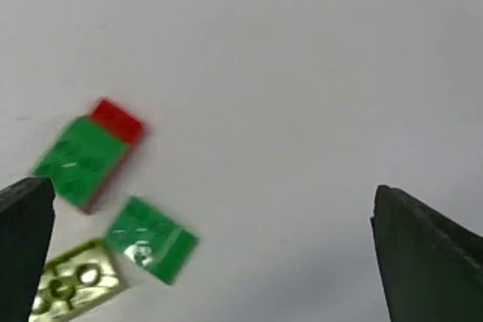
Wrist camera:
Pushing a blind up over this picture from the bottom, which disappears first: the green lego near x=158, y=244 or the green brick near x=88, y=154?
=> The green lego
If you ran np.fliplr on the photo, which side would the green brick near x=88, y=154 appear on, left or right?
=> Right
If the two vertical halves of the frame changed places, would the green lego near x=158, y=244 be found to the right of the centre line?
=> Yes
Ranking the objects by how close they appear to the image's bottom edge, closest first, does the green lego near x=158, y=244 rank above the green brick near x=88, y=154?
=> Yes
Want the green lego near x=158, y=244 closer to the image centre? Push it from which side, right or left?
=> Left
